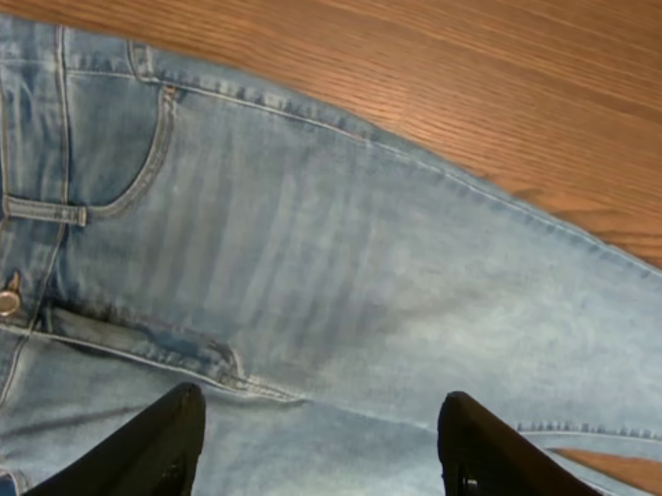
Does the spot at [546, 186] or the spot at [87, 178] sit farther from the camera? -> the spot at [546, 186]
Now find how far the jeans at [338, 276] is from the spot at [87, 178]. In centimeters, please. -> 19.5 cm
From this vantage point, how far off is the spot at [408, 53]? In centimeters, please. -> 34.4 cm
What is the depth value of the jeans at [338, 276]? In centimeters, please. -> 35.5 cm
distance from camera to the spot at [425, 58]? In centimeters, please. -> 34.7 cm
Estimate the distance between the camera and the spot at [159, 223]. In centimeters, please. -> 32.3 cm
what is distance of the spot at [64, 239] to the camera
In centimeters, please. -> 31.0 cm
